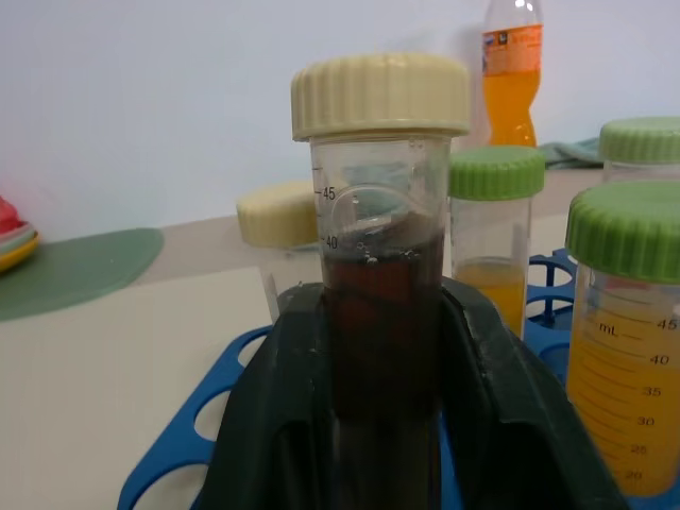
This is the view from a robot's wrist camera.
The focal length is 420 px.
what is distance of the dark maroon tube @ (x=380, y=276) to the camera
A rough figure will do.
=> 0.08 metres
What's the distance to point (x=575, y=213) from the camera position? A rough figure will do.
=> 0.09 metres
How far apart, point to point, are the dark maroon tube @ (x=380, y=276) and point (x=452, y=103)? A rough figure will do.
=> 0.03 metres
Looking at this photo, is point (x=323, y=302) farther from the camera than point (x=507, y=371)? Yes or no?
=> yes
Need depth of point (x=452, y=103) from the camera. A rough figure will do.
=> 0.07 metres
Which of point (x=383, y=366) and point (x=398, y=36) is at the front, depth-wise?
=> point (x=383, y=366)
